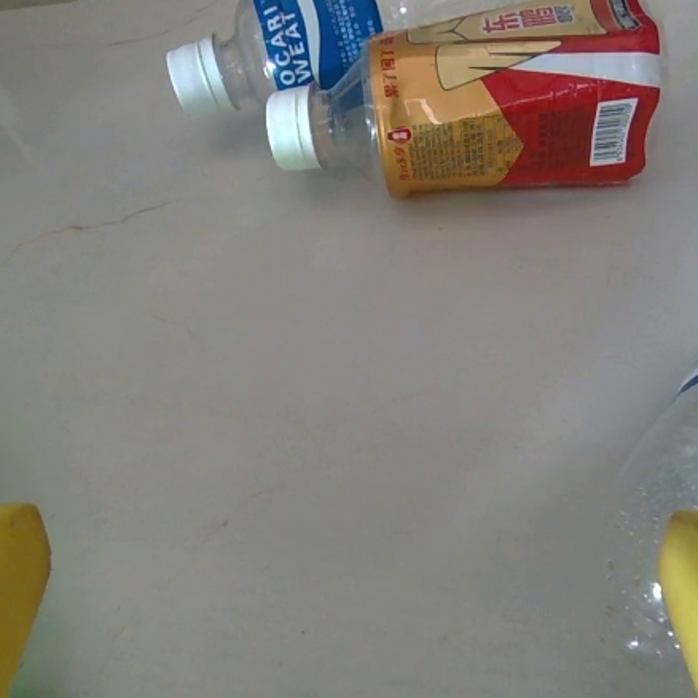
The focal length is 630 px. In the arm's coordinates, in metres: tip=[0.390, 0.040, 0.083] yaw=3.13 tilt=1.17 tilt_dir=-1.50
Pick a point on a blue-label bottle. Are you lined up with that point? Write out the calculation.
Blue-label bottle: pixel (317, 21)
Where the gripper would land if lowered straight down: (406, 646)
Error right in the image ≈ -0.016 m
Error up in the image ≈ 0.203 m
Image right, in the arm's axes = (cos(yaw), sin(yaw)) = (cos(3.13), sin(3.13)) = (-1.000, 0.012)
Image up, in the arm's axes = (-sin(yaw), cos(yaw)) = (-0.012, -1.000)
Move = error right × image right + error up × image up = -0.016 × (-1.000, 0.012) + 0.203 × (-0.012, -1.000) = (0.014, -0.203) m
New position = tip + move = (0.390, 0.040) + (0.014, -0.203) = (0.404, -0.163) m
Distance to move = √(0.014² + (-0.203)²) = 0.203 m
Lined up (within 0.02 m)? 0.203 ≥ 0.02, so no
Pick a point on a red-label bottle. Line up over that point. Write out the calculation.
Red-label bottle: pixel (510, 93)
Where the gripper would land if lowered straight down: (406, 646)
Error right in the image ≈ 0.046 m
Error up in the image ≈ 0.145 m
Image right, in the arm's axes = (cos(yaw), sin(yaw)) = (cos(3.13), sin(3.13)) = (-1.000, 0.012)
Image up, in the arm's axes = (-sin(yaw), cos(yaw)) = (-0.012, -1.000)
Move = error right × image right + error up × image up = 0.046 × (-1.000, 0.012) + 0.145 × (-0.012, -1.000) = (-0.048, -0.144) m
New position = tip + move = (0.390, 0.040) + (-0.048, -0.144) = (0.342, -0.104) m
Distance to move = √((-0.048)² + (-0.144)²) = 0.152 m
Already lined up (within 0.02 m)? 0.152 ≥ 0.02, so no
